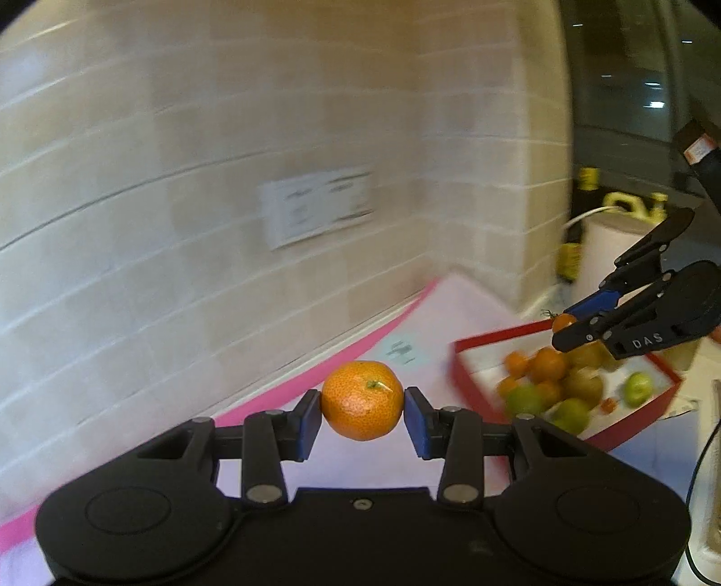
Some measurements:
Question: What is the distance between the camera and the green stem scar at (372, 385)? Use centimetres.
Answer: 14.1 centimetres

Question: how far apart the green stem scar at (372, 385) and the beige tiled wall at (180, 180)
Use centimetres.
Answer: 31.9 centimetres

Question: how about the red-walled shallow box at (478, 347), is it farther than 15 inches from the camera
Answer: Yes

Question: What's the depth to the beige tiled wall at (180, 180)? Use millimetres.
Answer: 310 millimetres

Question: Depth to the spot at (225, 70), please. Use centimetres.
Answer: 29.0 centimetres

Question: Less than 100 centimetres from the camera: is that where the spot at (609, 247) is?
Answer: Yes

